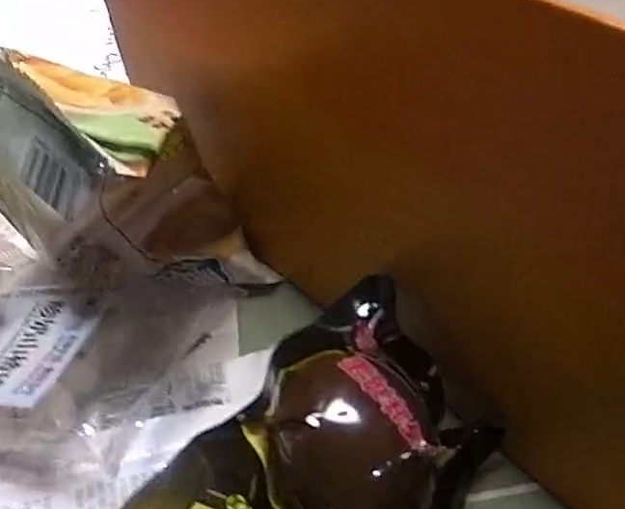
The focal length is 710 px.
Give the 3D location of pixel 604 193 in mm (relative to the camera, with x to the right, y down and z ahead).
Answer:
(47, -11, 110)

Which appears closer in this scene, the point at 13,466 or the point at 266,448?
the point at 266,448

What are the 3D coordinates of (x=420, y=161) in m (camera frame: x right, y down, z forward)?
(0.022, -0.019, 0.146)

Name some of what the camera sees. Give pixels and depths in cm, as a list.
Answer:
- orange box (591, 172): 11.1 cm

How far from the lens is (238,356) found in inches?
8.06

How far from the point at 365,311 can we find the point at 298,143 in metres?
0.04

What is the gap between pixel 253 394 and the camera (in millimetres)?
189

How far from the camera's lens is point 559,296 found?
0.13 m

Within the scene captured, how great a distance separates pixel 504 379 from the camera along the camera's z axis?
6.22 inches

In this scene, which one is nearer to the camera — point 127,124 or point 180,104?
point 127,124

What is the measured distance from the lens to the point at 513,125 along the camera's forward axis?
12.0cm

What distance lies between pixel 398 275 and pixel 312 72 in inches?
2.06

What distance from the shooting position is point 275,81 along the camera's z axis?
17.3cm

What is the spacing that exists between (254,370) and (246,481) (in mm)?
55

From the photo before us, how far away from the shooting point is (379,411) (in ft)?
0.49

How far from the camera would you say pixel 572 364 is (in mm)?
136

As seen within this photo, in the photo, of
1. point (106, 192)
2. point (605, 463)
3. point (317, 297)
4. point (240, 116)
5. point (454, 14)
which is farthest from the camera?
point (317, 297)

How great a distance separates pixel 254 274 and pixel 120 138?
7.7 cm
